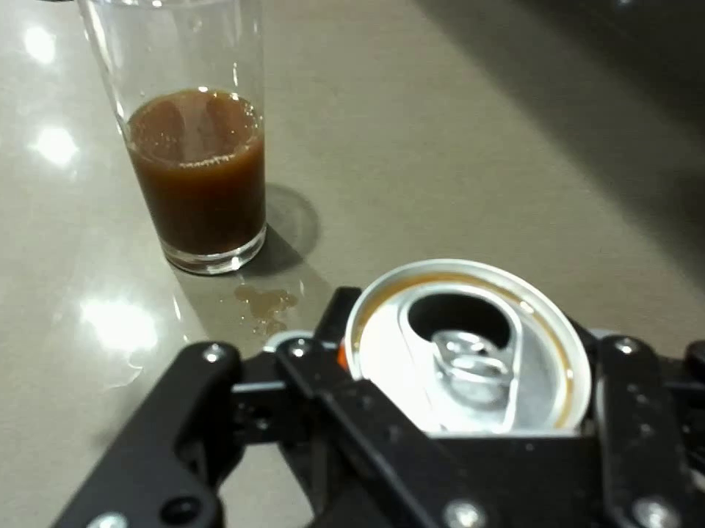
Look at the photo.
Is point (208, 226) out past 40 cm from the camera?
No
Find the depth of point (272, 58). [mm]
Around 457 mm
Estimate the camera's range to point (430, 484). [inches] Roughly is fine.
Around 3 in
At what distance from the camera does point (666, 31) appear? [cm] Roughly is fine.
Around 50 cm
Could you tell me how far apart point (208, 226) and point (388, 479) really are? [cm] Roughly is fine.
Around 22 cm
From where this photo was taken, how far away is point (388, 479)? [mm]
Around 76 mm
